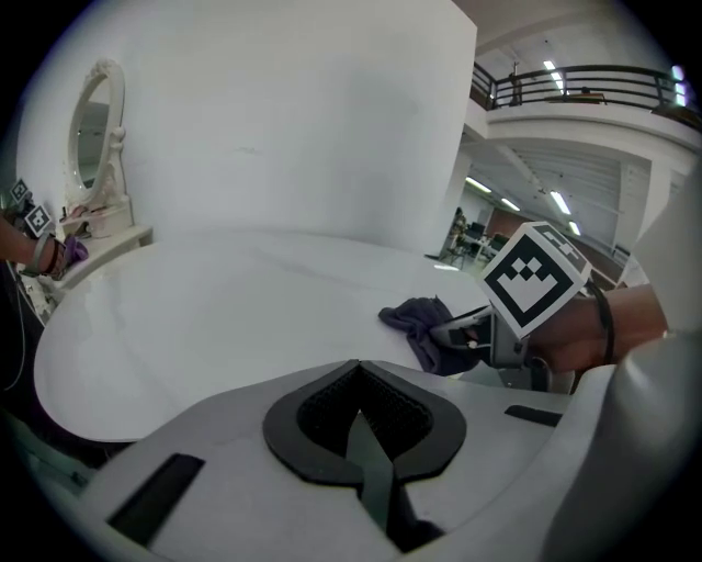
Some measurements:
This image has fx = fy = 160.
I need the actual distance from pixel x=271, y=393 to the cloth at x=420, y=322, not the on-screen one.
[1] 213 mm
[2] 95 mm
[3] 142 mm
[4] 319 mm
[1]
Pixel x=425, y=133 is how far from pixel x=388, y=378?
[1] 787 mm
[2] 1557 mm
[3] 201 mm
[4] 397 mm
[1]
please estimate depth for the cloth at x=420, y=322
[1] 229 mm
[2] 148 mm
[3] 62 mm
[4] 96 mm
[1]
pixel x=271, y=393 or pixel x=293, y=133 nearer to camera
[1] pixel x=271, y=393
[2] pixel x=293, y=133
[1]
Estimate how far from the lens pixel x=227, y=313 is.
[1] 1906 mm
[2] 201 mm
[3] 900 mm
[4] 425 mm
[2]
